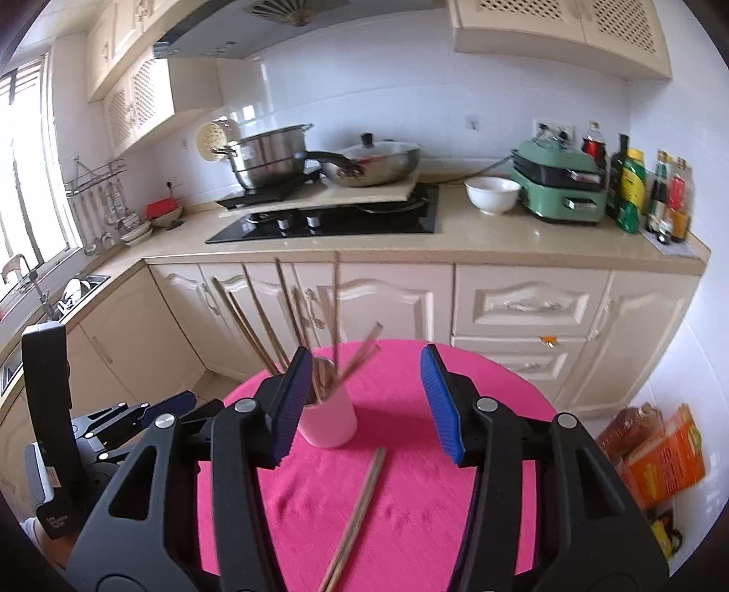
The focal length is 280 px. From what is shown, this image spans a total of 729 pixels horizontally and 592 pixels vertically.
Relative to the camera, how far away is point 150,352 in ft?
3.17

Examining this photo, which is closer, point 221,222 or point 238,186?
point 221,222

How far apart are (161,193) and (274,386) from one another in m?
1.99

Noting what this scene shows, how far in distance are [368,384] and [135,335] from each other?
1112mm

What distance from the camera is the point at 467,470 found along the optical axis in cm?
26.7

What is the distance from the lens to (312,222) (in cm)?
75.3

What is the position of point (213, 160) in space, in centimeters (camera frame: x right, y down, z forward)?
(-79.4, -62.2, 120.4)

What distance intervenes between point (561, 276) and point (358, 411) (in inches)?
20.17

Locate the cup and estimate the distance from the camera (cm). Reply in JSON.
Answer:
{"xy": [331, 421], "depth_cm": 29.7}

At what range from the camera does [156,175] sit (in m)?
1.36

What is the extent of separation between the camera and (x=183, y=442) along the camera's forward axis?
0.200 feet

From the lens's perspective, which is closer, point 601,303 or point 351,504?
point 351,504

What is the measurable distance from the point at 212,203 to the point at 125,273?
0.70 meters

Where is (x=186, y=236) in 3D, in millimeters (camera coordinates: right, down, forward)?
(-783, -190, 1027)

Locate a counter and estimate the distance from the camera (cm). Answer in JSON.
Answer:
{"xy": [523, 237], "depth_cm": 56.7}

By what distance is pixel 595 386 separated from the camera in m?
0.66

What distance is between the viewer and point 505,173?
926mm

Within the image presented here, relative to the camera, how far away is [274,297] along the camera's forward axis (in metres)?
0.81
